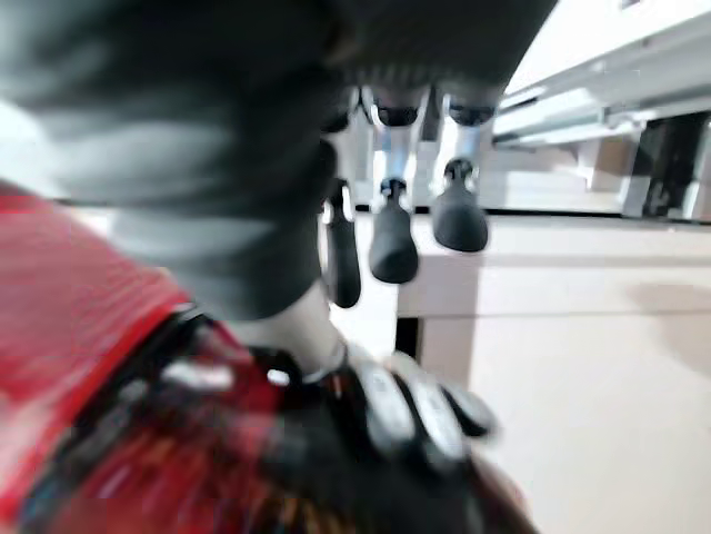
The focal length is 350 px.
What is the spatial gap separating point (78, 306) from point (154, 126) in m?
0.060

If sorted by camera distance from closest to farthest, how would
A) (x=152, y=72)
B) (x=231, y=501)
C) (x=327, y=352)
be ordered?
(x=152, y=72) → (x=231, y=501) → (x=327, y=352)

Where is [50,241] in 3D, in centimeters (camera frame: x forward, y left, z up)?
(10.5, 8.7, 1.3)

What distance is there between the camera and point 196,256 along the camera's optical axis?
0.084 meters

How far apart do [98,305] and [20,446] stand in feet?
0.128

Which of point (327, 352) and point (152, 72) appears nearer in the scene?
point (152, 72)

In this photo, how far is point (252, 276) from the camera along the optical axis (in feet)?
0.286

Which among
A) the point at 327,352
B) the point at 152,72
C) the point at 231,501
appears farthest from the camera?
the point at 327,352

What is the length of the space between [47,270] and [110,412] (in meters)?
0.049

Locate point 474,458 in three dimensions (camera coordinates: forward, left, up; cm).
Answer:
(10.2, -4.0, -5.1)

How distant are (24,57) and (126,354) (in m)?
0.066

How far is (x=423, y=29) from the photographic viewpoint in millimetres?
63

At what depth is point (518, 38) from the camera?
7.0cm

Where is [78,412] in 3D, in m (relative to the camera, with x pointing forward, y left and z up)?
(0.077, 0.057, -0.028)

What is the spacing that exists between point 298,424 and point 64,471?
0.050 m

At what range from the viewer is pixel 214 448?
0.081m

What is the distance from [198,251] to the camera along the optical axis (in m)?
0.083

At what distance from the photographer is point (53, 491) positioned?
0.065 m

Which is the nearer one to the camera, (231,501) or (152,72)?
(152,72)

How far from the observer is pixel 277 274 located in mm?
86

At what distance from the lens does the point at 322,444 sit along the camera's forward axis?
3.56 inches

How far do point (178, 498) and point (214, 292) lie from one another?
44 mm

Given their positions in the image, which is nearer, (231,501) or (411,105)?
(231,501)
